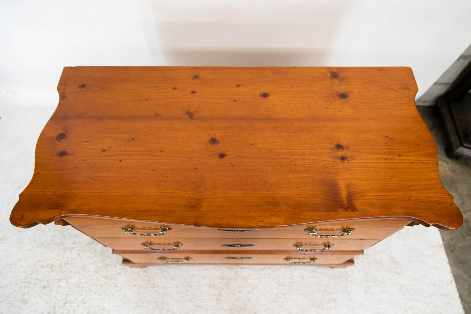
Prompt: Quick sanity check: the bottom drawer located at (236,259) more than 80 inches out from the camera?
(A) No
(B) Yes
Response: A

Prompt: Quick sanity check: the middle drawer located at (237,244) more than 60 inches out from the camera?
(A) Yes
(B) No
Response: B

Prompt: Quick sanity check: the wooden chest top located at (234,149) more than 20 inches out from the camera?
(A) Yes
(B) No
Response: A

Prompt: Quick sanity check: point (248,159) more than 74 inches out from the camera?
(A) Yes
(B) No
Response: B

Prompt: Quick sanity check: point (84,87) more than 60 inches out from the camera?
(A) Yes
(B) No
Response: B

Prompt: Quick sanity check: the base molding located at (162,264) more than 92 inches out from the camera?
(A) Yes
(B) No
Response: B

